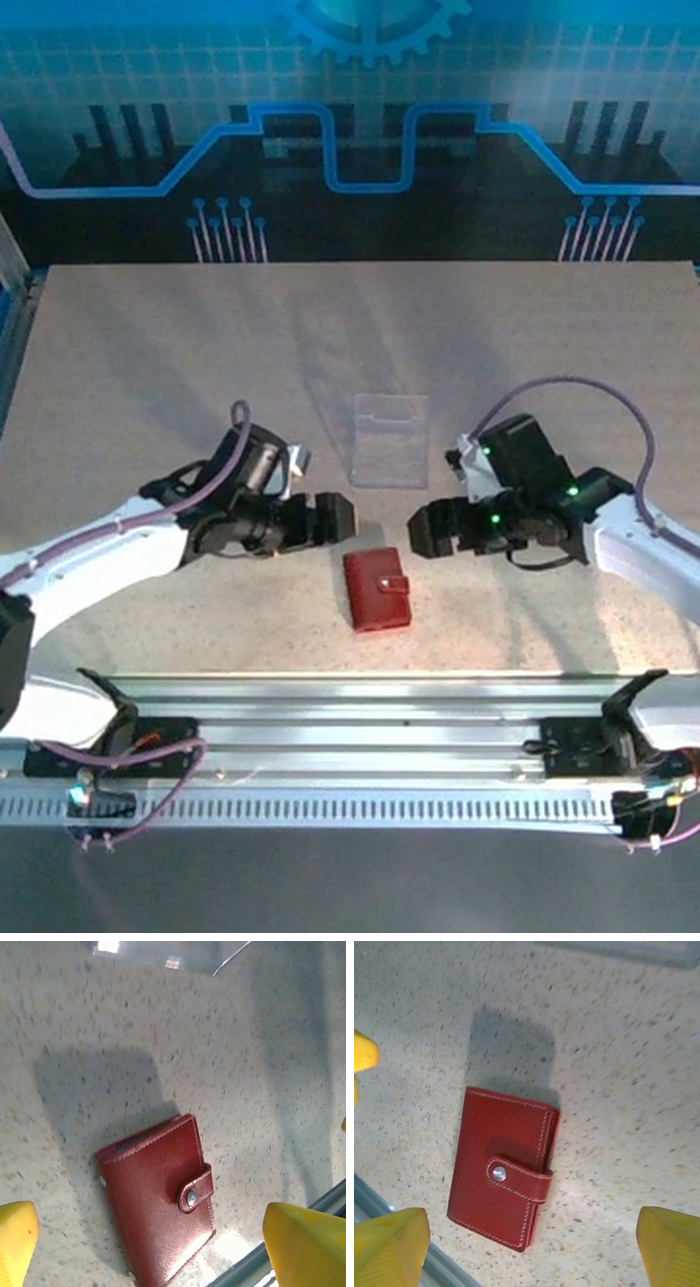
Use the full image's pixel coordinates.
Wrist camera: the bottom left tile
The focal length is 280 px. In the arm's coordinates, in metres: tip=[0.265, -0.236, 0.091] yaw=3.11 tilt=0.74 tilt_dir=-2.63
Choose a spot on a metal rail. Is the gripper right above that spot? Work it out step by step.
Metal rail: pixel (339, 1193)
Where the gripper would land: (62, 1161)
Error right in the picture ≈ 0.419 m
Error up in the picture ≈ -0.125 m
Picture right, in the arm's axes = (cos(yaw), sin(yaw)) = (cos(3.11), sin(3.11)) = (-1.000, 0.032)
Picture up, in the arm's axes = (-sin(yaw), cos(yaw)) = (-0.032, -1.000)
Move = error right × picture right + error up × picture up = 0.419 × (-1.000, 0.032) + (-0.125) × (-0.032, -1.000) = (-0.415, 0.138) m
Goal = tip + move = (0.265, -0.236) + (-0.415, 0.138) = (-0.150, -0.098) m
Distance to move = √((-0.415)² + 0.138²) = 0.437 m
Lined up (within 0.02 m)? 0.437 ≥ 0.02, so no
